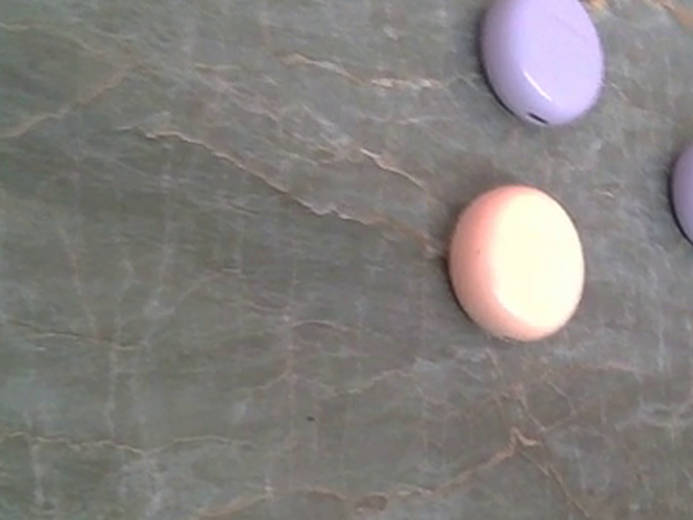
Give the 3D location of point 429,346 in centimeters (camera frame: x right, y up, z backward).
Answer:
(2.5, -2.6, -22.7)

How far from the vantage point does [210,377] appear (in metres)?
0.189

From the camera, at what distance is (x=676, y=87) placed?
32.5 cm

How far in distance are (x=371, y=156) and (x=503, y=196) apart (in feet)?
0.139

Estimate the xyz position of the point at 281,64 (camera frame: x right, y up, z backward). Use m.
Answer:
(-0.018, 0.054, -0.216)

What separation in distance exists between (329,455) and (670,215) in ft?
0.620

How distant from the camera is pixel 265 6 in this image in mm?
216

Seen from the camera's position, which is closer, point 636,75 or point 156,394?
point 156,394

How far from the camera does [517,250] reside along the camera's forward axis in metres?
0.227

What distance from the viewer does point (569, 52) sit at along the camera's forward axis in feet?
0.838

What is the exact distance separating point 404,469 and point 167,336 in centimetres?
7.9

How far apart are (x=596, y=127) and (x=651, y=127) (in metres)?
0.037

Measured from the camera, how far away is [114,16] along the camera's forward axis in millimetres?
192

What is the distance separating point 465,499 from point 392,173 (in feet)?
0.335

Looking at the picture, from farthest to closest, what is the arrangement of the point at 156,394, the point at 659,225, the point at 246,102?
the point at 659,225, the point at 246,102, the point at 156,394

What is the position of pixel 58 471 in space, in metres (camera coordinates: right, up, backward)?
(-0.063, -0.046, -0.167)

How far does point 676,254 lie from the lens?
1.004 feet

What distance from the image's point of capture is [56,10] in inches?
7.28

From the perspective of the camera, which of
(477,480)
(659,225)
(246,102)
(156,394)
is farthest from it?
(659,225)

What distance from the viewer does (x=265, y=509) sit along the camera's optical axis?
191mm

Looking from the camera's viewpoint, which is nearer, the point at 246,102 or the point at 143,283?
the point at 143,283

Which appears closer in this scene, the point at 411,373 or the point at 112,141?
the point at 112,141

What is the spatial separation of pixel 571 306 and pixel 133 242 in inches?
5.28
